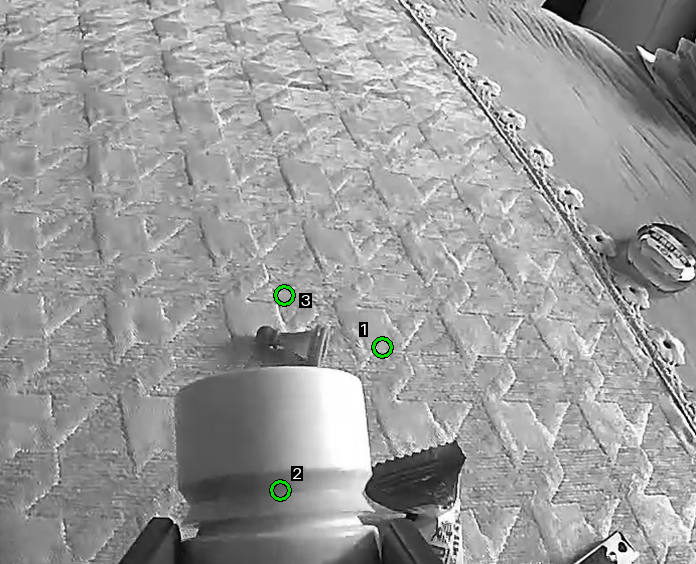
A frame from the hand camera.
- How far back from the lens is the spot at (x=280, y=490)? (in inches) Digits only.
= 5.0
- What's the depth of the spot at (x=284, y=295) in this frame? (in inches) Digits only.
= 11.4
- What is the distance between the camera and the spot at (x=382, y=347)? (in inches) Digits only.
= 11.1
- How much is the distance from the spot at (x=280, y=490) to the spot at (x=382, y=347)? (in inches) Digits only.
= 6.2
